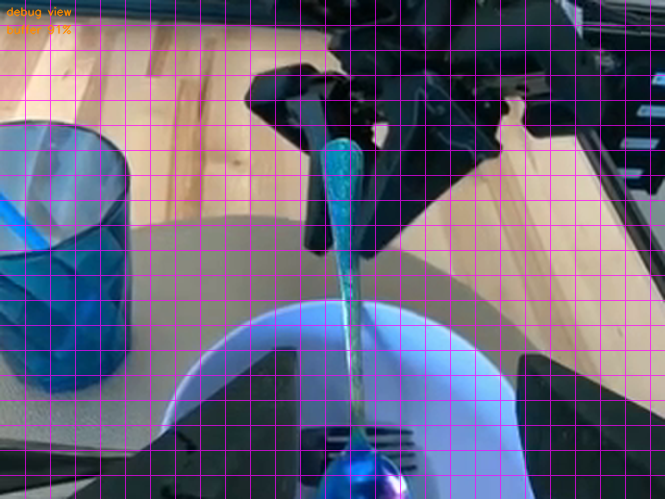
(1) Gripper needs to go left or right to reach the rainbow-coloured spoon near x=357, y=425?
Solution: left
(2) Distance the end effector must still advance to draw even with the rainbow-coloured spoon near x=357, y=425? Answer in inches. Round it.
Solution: 6
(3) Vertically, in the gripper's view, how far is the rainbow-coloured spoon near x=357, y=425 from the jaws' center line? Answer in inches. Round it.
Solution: down: 4
